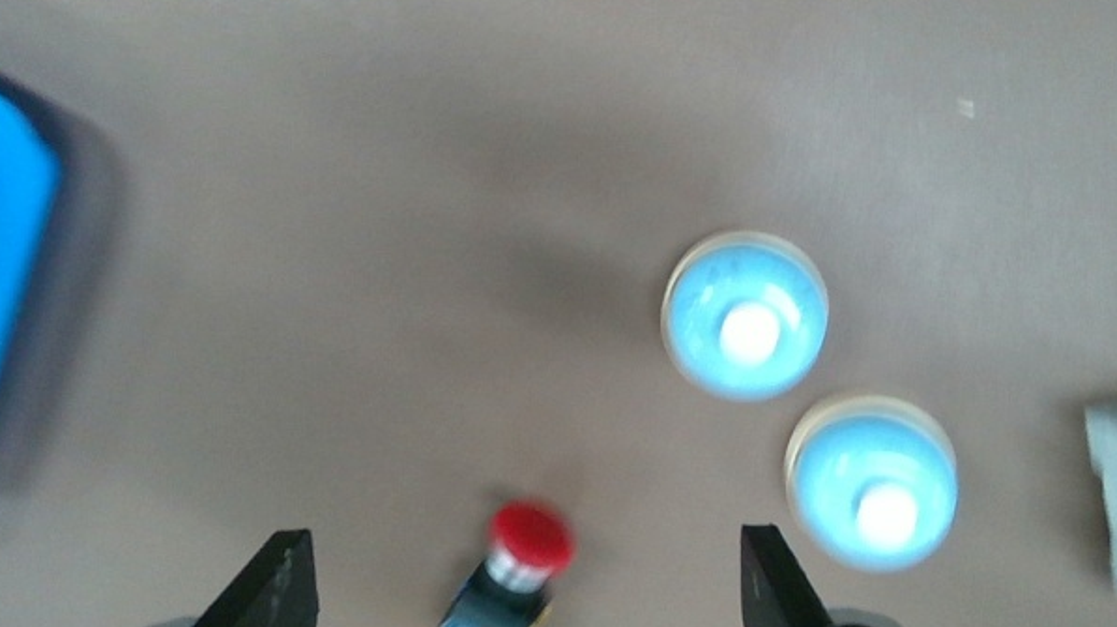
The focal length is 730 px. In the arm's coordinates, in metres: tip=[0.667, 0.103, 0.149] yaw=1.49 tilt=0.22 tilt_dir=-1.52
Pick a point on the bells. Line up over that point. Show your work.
Bells: at (745, 317)
Where the gripper would land: (621, 363)
Gap right in the picture ~ 0.050 m
Gap up in the picture ~ 0.031 m
Picture right, in the arm's axes = (cos(yaw), sin(yaw)) = (cos(1.49), sin(1.49)) = (0.081, 0.997)
Picture up, in the arm's axes = (-sin(yaw), cos(yaw)) = (-0.997, 0.081)
Move = gap right * picture right + gap up * picture up = 0.050 * (0.081, 0.997) + 0.031 * (-0.997, 0.081) = (-0.027, 0.052) m
Target = tip + move = (0.667, 0.103) + (-0.027, 0.052) = (0.640, 0.155) m
Distance to move = sqrt((-0.027)**2 + 0.052**2) = 0.059 m
Lined up to begin with (within 0.02 m)? 0.059 >= 0.02, so no
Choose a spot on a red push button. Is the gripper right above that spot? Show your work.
Red push button: at (506, 590)
Where the gripper would land: (621, 363)
Gap right in the picture ~ -0.047 m
Gap up in the picture ~ -0.094 m
Picture right, in the arm's axes = (cos(yaw), sin(yaw)) = (cos(1.49), sin(1.49)) = (0.081, 0.997)
Picture up, in the arm's axes = (-sin(yaw), cos(yaw)) = (-0.997, 0.081)
Move = gap right * picture right + gap up * picture up = -0.047 * (0.081, 0.997) + (-0.094) * (-0.997, 0.081) = (0.090, -0.054) m
Target = tip + move = (0.667, 0.103) + (0.090, -0.054) = (0.757, 0.049) m
Distance to move = sqrt(0.090**2 + (-0.054)**2) = 0.105 m
Lined up (within 0.02 m)? 0.105 >= 0.02, so no
